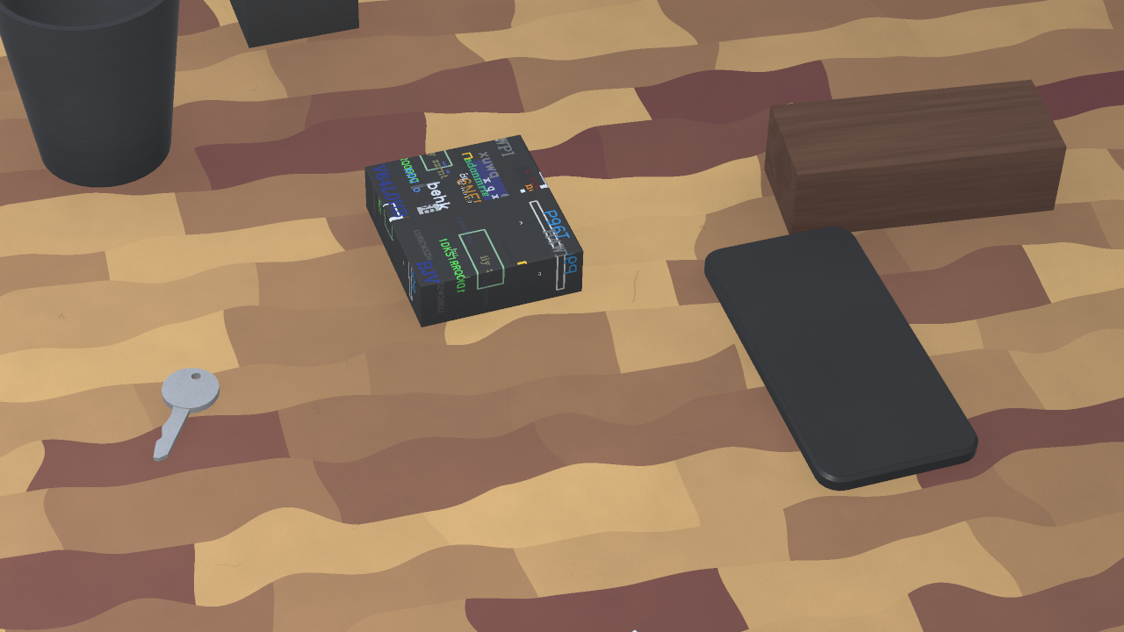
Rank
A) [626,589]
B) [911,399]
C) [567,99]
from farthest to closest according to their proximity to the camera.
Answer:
[567,99], [911,399], [626,589]

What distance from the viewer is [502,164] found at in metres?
1.124

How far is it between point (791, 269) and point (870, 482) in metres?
0.125

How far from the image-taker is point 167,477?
1014 millimetres

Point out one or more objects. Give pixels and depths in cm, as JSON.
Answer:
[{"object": "box", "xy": [472, 230], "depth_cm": 109.0}, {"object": "phone", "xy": [839, 359], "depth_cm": 106.1}]

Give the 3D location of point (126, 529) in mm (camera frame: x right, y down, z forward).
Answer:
(-173, 85, 993)

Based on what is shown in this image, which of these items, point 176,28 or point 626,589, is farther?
point 176,28

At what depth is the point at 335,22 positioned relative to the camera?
1230mm

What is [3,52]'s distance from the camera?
1.217 metres

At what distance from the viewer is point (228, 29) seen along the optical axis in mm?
1234

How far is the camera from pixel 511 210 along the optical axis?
1.101 meters

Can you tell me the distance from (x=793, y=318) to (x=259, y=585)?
26.3cm

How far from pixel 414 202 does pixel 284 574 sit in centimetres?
20.1

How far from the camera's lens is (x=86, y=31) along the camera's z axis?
106.9 centimetres

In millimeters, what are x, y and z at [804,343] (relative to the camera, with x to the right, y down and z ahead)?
(104, 12, 1068)

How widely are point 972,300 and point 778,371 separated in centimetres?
10.6

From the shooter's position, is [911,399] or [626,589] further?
[911,399]

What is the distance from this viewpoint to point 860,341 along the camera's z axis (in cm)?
107.0
